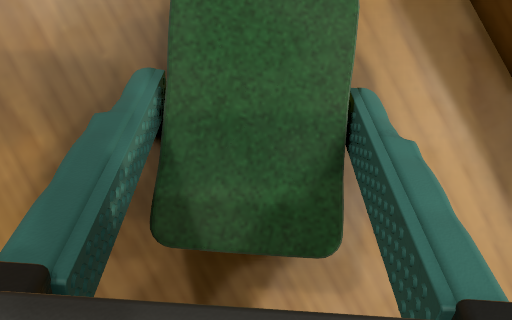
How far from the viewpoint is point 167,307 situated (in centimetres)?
6.2

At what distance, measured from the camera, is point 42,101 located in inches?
6.80

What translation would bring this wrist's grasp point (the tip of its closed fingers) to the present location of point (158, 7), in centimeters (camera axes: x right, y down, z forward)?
(-3.9, -3.8, 1.0)

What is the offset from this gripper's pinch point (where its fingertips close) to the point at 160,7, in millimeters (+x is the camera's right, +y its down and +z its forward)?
(-39, -38, 10)

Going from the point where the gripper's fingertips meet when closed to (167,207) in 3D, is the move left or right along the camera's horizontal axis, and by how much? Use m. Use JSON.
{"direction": "left", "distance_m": 0.029}

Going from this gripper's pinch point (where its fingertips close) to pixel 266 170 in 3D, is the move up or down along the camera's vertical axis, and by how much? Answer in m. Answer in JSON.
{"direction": "down", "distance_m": 0.027}

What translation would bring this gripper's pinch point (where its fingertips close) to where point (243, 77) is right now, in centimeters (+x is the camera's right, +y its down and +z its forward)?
(-0.4, -0.4, -2.1)

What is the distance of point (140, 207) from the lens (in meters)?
0.17

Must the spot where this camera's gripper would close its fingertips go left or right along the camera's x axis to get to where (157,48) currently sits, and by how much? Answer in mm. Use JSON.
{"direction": "left", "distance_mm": 40}

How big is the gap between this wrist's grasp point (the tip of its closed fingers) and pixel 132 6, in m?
0.06

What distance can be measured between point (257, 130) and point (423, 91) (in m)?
0.08

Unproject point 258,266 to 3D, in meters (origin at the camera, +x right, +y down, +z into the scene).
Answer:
(0.001, 0.043, 0.175)

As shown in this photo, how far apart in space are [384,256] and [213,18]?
9.3cm

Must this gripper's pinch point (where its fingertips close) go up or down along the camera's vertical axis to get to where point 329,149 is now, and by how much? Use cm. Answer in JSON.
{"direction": "down", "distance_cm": 2.0}

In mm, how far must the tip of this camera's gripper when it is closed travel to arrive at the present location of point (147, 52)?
49

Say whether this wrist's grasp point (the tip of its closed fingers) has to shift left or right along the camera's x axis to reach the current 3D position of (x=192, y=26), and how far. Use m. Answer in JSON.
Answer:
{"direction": "left", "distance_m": 0.021}

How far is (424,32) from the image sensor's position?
0.600 ft

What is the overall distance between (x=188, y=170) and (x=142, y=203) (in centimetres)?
4.1

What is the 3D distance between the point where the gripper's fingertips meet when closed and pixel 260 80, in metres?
0.02

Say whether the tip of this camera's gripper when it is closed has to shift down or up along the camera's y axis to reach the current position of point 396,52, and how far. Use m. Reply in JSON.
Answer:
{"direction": "up", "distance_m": 0.021}
